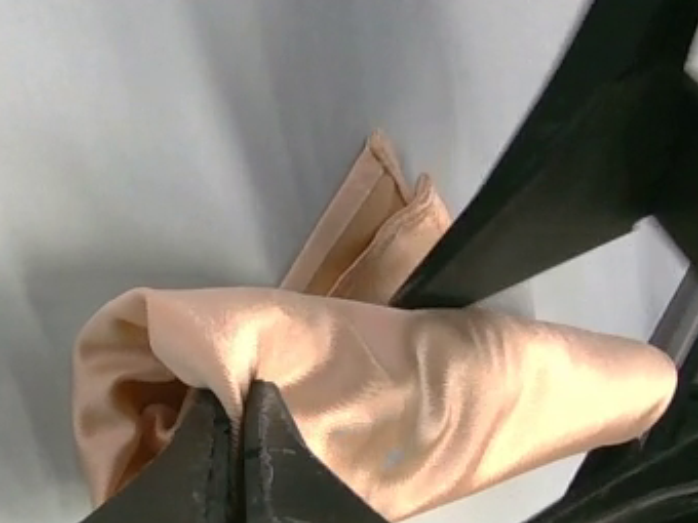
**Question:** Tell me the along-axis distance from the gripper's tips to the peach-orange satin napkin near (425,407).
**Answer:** 1.1 centimetres

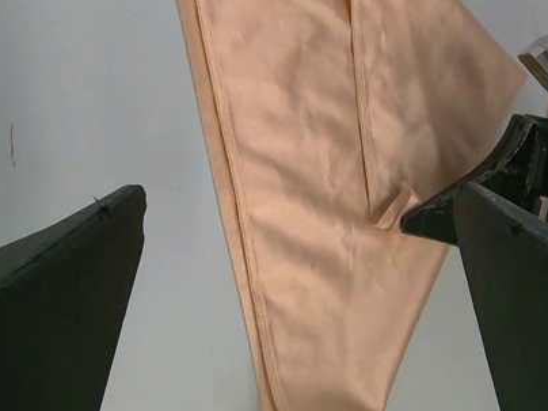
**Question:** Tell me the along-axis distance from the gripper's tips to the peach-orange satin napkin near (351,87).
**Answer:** 21.1 centimetres

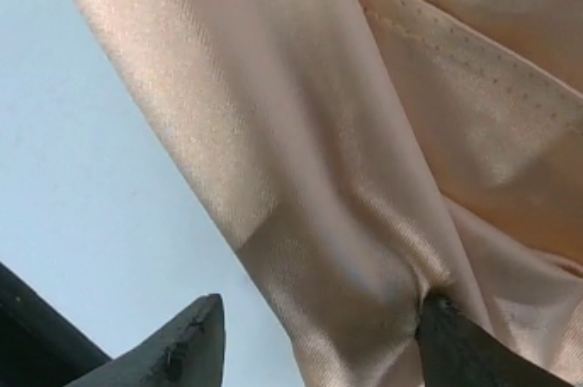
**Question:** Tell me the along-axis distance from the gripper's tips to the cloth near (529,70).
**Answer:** 2.6 centimetres

